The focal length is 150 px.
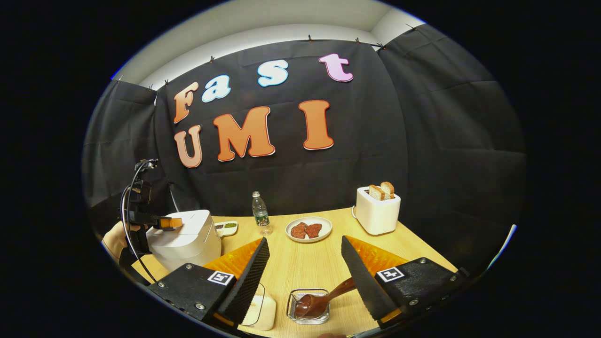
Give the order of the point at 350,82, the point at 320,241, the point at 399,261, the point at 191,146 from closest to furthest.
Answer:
the point at 399,261
the point at 320,241
the point at 350,82
the point at 191,146

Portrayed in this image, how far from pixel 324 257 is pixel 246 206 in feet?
2.077

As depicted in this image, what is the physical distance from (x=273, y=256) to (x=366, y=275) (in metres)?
0.470

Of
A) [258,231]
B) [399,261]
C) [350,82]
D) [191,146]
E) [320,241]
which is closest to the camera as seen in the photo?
[399,261]

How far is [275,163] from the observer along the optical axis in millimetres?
819

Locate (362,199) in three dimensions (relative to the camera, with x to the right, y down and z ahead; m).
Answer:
(0.239, 0.130, 0.533)

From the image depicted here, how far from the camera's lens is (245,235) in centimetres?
59.7

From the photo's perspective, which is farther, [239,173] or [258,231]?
[239,173]

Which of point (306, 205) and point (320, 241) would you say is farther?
point (306, 205)

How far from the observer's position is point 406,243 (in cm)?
34.8

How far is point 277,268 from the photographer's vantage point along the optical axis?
362 millimetres

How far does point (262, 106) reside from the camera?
2.513ft

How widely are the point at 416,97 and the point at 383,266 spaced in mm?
977

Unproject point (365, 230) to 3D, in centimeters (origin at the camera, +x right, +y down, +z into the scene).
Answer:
(24.8, 26.3, 49.1)

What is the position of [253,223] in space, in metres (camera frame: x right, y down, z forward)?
(-0.253, 0.325, 0.727)

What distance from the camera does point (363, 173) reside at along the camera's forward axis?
31.65 inches

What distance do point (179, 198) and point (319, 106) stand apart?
4.160 ft

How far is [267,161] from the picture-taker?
81.9cm

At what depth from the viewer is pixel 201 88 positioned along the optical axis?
745 mm

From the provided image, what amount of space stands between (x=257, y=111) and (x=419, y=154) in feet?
3.162

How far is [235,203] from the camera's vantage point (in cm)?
87.5

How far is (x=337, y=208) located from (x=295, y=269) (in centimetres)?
55.1

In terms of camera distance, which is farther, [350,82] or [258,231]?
[350,82]
